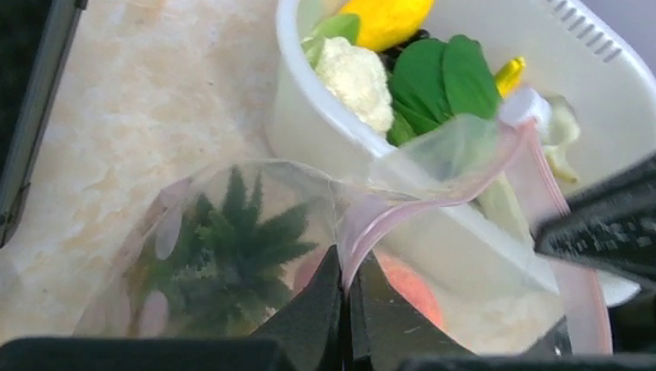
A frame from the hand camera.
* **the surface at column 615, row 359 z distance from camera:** 33 mm
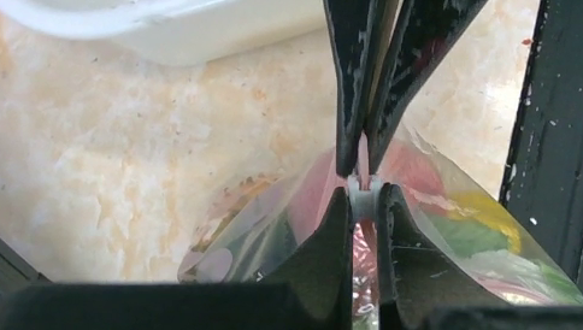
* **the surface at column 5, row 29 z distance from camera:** 504 mm
